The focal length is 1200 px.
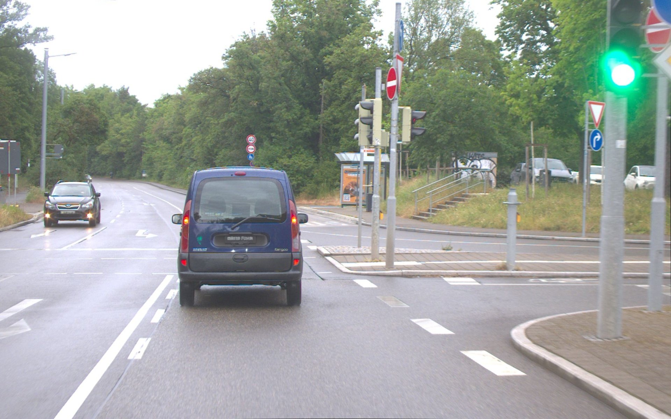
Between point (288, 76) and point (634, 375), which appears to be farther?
point (288, 76)

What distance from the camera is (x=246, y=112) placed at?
79577 mm

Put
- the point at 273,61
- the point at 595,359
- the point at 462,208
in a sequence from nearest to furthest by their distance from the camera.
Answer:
the point at 595,359 → the point at 462,208 → the point at 273,61

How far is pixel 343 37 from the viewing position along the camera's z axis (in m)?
78.7

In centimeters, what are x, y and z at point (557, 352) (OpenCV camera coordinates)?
(197, 129, 1052)

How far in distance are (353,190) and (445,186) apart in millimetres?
11027

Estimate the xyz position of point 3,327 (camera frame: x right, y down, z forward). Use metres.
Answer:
(-3.60, 1.33, 13.07)

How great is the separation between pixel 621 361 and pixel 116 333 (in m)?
5.40

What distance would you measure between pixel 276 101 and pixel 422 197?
101ft

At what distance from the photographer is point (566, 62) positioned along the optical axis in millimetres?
49187

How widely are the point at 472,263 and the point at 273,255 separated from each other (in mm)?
8194

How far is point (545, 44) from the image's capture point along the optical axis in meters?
52.2

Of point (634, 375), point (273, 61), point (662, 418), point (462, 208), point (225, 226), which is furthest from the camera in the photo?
point (273, 61)

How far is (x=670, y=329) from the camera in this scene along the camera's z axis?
1198 centimetres

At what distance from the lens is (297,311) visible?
49.4 ft

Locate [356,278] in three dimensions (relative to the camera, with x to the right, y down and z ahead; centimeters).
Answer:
(39, 121, 1998)

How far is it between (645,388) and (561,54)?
41560 millimetres

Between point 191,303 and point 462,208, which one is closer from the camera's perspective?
point 191,303

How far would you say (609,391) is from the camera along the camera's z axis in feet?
28.0

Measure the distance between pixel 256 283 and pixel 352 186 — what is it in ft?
152

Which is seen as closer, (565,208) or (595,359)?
(595,359)

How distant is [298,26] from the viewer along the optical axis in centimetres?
7715

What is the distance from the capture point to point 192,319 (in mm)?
13921
